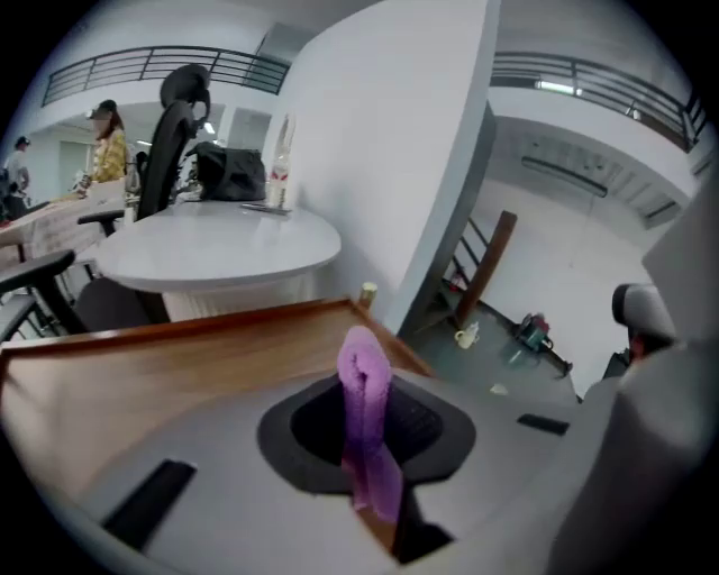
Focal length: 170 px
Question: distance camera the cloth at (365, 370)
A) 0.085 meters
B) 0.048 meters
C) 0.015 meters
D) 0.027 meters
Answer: A)

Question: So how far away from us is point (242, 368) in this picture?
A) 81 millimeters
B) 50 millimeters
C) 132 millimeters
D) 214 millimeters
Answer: C)

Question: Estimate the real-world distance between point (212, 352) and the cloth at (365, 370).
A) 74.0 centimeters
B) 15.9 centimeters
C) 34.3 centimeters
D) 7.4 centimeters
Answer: B)

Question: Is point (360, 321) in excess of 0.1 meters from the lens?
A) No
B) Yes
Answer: B)

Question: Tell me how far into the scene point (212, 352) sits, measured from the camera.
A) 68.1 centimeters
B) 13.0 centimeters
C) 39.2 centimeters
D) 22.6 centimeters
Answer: B)

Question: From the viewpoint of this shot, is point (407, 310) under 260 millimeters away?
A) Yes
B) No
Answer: B)

